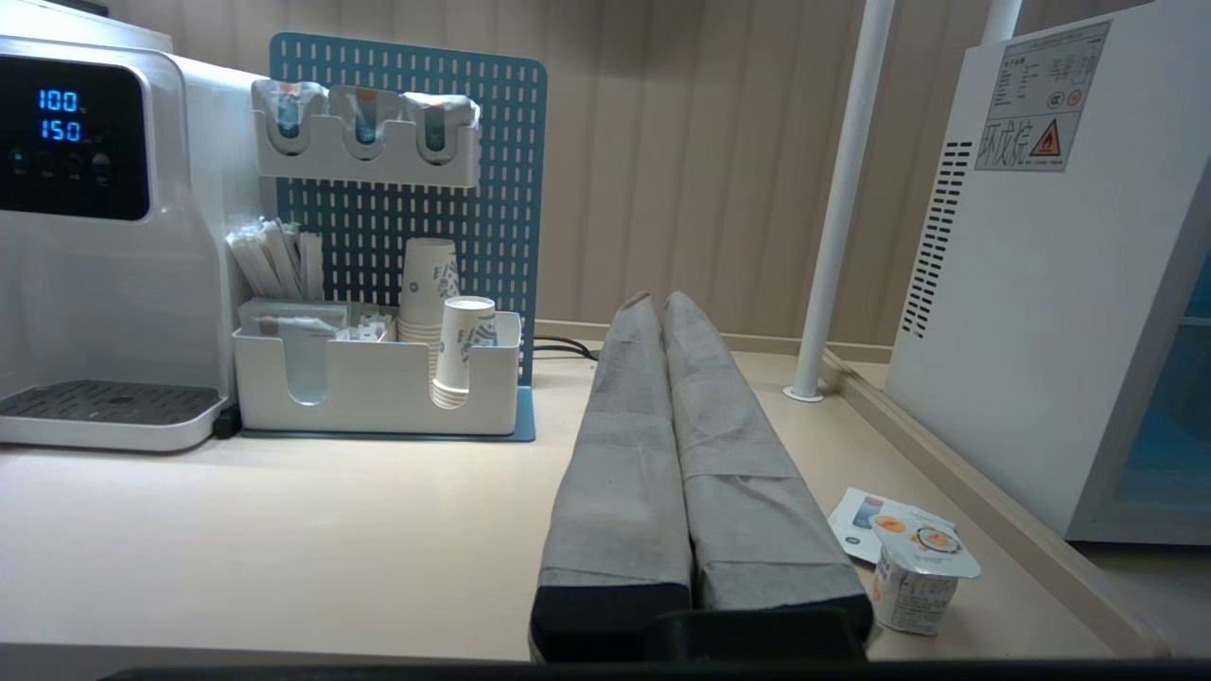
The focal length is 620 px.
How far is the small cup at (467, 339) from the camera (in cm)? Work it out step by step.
Actual span ~ 9.8 cm
Edge pixels: (460, 390), (474, 297)
Apparent span = sqrt((474 - 460)**2 + (390 - 297)**2) = 94 px
Depth = focal length * actual span / apparent span = 620 * 9.8 / 94 = 64.6 cm
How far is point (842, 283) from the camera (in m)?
1.047
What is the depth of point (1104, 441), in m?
0.515
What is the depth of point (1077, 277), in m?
0.548
